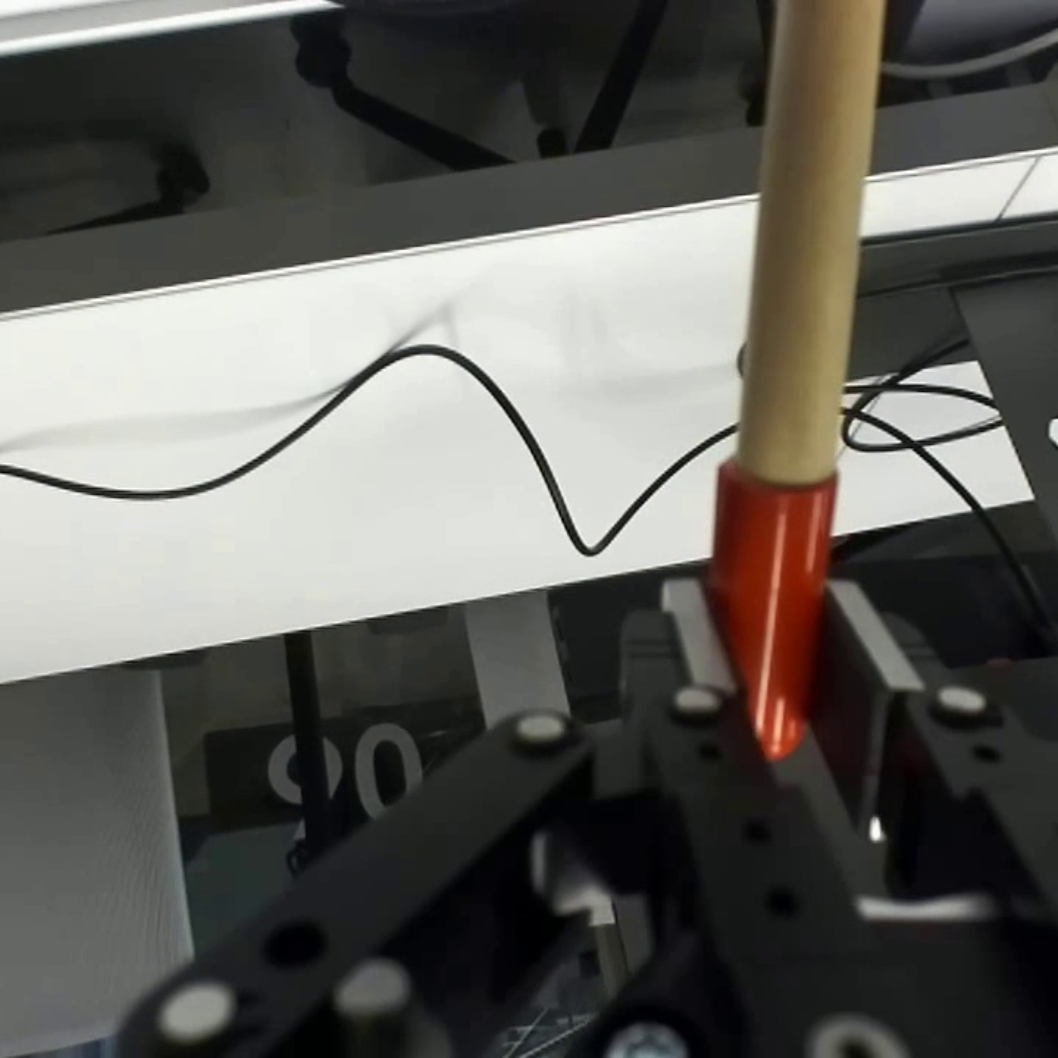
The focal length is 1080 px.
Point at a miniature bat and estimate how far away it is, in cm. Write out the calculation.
Location: (798, 382)
Edges: (743, 369), (843, 381)
Span in the image = √((843 − 743)² + (381 − 369)²) = 101 px
True span ≈ 1.4 cm
Distance from the camera = focal length × true span ÷ span in the image = 1080 × 1.4 ÷ 101 = 15.0 cm
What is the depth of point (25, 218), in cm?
154.8
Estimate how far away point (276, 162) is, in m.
1.544
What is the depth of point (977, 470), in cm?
105.8
